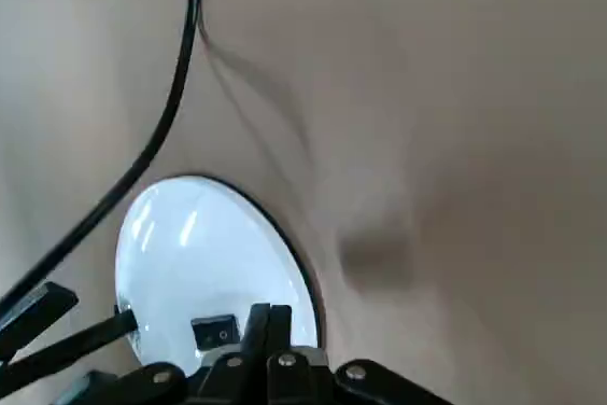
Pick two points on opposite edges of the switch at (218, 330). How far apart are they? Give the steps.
Physical size ≈ 2.0 cm
Edge pixels: (195, 336), (237, 326)
Size in the image = √((237 - 195)² + (336 - 326)²) = 43 px
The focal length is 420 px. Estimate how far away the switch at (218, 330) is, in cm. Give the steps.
Distance from the camera = focal length × physical size / size in the image = 420 × 2.0 / 43 = 19.5 cm
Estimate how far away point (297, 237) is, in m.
0.19
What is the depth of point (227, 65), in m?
0.19
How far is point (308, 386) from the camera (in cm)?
9.6
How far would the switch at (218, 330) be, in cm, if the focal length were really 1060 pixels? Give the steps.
Distance from the camera = focal length × physical size / size in the image = 1060 × 2.0 / 43 = 49.3 cm
